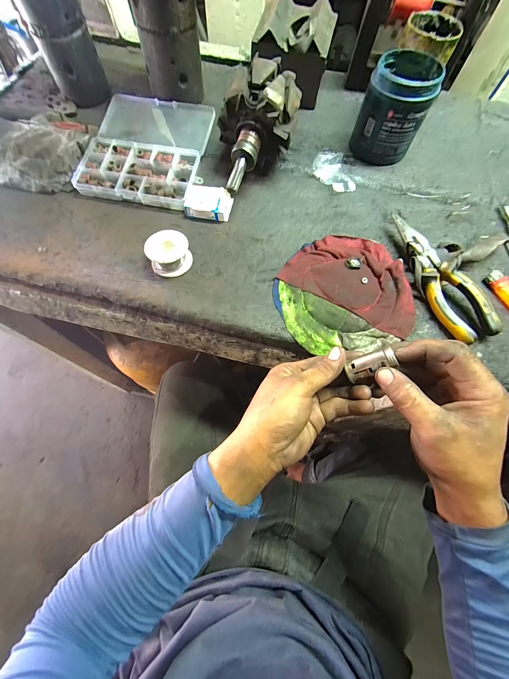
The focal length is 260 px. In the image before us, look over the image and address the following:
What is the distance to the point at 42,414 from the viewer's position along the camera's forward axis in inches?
41.95

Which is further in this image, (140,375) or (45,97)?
(140,375)

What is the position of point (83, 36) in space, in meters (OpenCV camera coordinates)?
(-0.257, -0.455, 0.389)

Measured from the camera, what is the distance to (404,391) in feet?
0.711

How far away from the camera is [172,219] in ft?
1.237

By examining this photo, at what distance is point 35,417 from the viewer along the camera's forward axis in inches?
41.61

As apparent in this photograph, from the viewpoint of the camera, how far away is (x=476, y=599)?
0.703ft

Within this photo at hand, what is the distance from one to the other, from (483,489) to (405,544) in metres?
0.309

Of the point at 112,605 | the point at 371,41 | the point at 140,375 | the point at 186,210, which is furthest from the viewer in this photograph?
the point at 140,375

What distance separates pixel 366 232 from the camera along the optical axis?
37.3 cm

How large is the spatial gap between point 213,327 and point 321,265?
162 mm

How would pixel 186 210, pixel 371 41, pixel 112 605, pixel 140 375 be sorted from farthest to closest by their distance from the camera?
pixel 140 375 > pixel 371 41 > pixel 186 210 > pixel 112 605

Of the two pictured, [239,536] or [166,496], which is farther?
[239,536]

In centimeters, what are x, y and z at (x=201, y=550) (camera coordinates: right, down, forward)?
(-4.7, 18.7, 22.9)

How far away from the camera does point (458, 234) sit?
0.371 m

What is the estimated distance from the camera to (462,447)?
0.196 meters

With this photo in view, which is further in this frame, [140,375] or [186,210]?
[140,375]

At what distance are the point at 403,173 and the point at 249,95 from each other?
0.261m

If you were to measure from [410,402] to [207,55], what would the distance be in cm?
69.2

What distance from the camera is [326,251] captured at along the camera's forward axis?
0.344 m

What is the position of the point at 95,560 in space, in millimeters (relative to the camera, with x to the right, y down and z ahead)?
(-141, 196, 230)

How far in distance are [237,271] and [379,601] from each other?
500 mm

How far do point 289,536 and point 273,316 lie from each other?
34.7 cm
